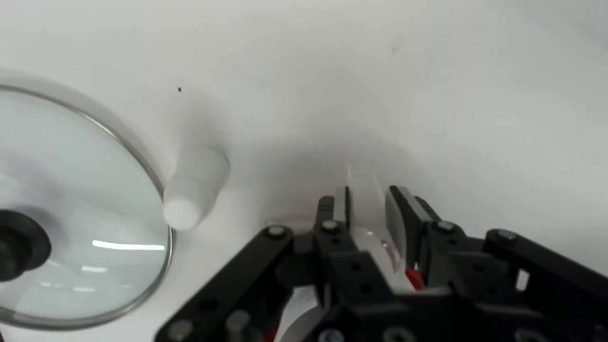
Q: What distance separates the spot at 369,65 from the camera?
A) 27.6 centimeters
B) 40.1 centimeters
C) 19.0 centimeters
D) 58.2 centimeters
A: A
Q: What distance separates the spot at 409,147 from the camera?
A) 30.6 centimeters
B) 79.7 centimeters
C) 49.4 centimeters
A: A
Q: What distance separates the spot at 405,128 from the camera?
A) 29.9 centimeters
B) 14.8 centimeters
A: A
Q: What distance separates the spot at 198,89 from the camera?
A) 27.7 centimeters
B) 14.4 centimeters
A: A
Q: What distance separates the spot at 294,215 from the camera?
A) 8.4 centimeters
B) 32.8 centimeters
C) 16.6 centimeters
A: B
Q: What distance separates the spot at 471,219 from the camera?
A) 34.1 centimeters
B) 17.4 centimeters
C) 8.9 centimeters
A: A
